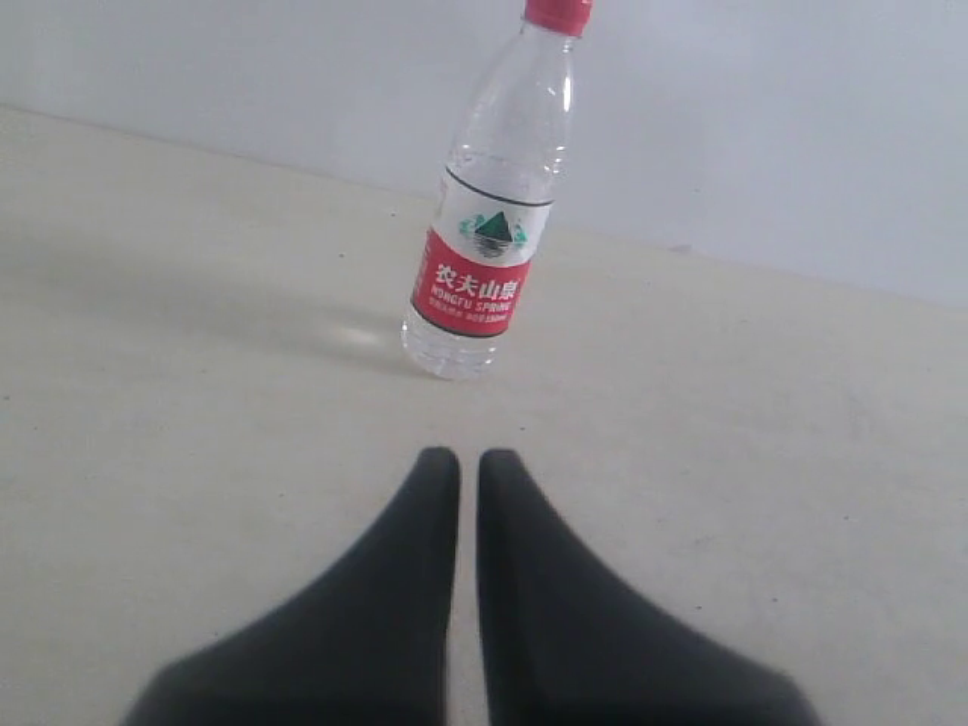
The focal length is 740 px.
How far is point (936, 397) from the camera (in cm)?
64.4
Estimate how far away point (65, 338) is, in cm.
40.3
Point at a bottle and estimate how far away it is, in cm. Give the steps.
Location: (505, 159)
Edges: (446, 168), (552, 199)
Span in pixels = sqrt((552 - 446)**2 + (199 - 168)**2) = 110 px
Real span ~ 6.1 cm
Distance from the camera = focal length * real span / span in pixels = 740 * 6.1 / 110 = 41.0 cm
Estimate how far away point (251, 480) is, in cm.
35.6
